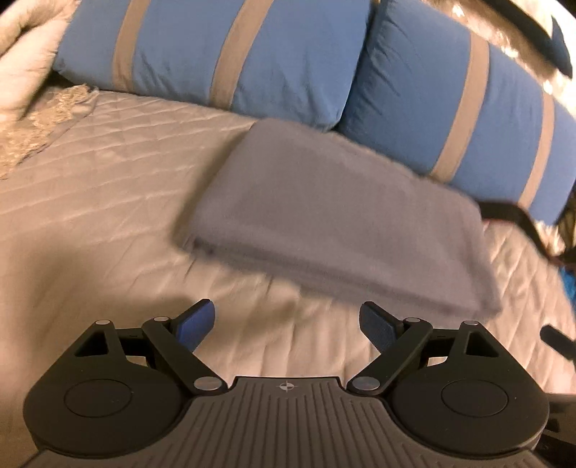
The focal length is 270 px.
true distance the surface at x=461, y=176 to the surface at x=72, y=266 = 52.7 centimeters
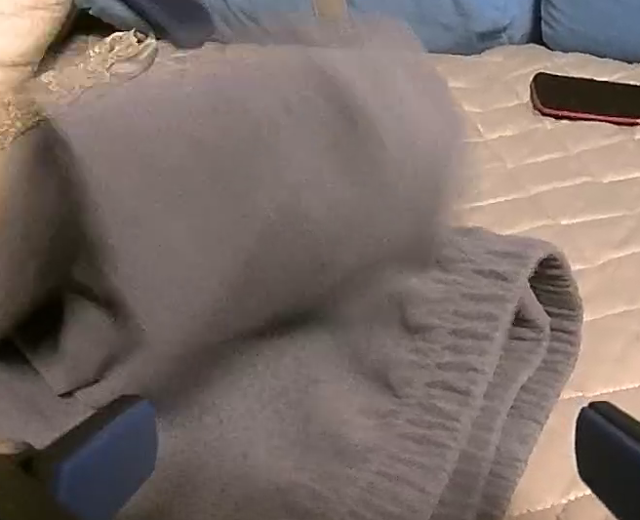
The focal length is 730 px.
true distance the surface at x=620, y=453 to the surface at x=135, y=44 = 81.8 centimeters
